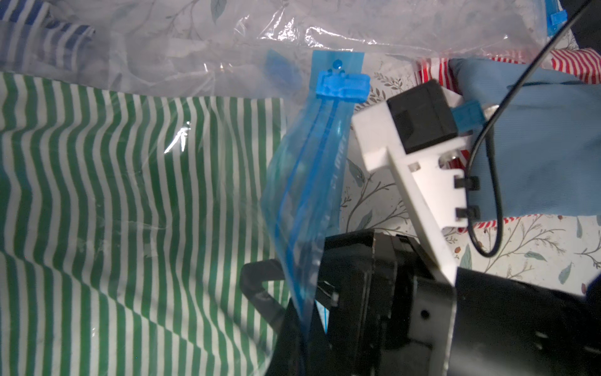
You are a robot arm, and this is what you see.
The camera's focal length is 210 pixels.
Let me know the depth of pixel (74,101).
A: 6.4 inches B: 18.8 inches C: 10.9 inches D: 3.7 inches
A
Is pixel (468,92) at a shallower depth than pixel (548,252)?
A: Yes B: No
A
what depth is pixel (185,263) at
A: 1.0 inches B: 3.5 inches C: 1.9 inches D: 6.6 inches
D
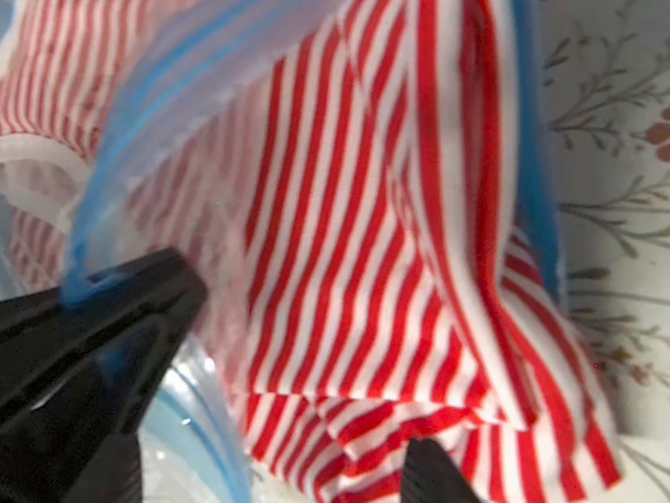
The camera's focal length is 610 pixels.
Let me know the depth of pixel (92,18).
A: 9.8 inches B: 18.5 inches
A
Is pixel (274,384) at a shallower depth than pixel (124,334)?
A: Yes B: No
B
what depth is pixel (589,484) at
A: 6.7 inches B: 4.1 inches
A
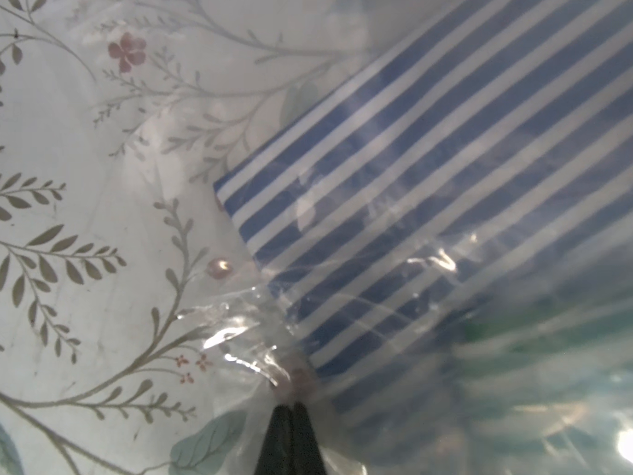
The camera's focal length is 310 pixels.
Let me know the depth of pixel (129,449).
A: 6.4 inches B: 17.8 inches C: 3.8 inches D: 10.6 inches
C
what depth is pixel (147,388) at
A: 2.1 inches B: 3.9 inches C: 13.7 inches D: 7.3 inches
B
